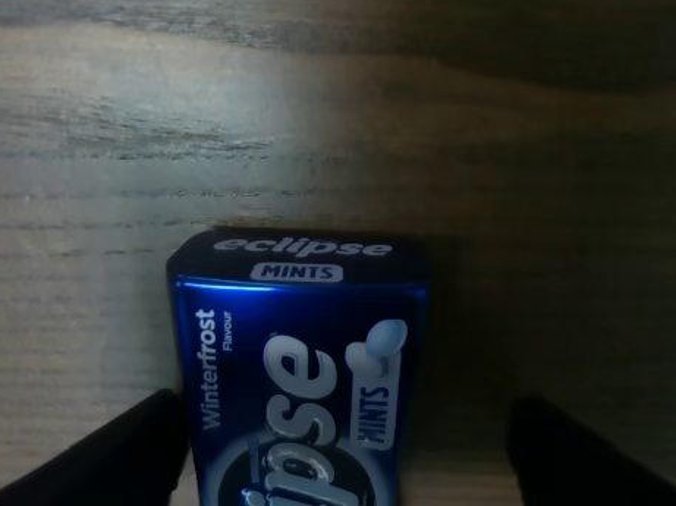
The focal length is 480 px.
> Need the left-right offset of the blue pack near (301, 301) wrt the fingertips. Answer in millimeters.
left by 7 mm
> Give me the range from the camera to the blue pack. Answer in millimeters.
68 mm
